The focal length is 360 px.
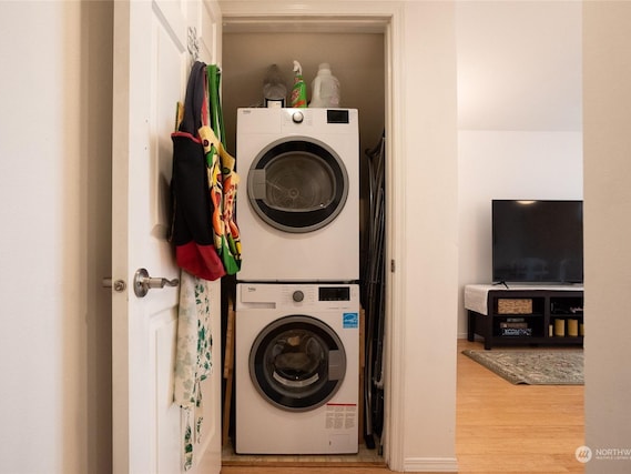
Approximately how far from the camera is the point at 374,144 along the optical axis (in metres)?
2.71

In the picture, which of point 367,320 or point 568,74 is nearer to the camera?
point 367,320

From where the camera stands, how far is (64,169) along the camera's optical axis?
0.70 meters

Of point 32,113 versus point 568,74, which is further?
point 568,74

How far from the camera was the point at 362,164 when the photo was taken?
261 centimetres

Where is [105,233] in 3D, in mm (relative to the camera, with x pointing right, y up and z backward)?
(-497, 8, -836)

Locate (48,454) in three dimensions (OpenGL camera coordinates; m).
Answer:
(-0.49, -0.40, -0.65)

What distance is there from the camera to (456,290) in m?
1.76

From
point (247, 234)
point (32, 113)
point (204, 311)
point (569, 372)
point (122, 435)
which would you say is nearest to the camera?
point (32, 113)

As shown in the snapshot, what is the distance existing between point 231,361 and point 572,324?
3.83 m

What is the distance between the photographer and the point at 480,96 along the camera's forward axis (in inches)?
139

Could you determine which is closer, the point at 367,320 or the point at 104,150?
the point at 104,150

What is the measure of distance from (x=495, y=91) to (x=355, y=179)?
2.44m

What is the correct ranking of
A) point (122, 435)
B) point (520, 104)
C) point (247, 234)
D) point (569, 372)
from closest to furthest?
point (122, 435) → point (247, 234) → point (569, 372) → point (520, 104)

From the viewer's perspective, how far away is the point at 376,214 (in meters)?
2.10

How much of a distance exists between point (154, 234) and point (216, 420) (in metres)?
1.10

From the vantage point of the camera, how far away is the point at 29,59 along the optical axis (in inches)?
23.9

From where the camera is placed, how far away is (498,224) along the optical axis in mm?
4184

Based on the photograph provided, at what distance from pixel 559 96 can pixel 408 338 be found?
3260 millimetres

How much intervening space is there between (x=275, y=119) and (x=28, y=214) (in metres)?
1.42

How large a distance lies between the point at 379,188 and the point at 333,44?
0.89m

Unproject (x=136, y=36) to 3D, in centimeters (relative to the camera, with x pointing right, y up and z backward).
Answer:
(-40, 45, -79)

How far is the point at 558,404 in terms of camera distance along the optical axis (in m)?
2.56
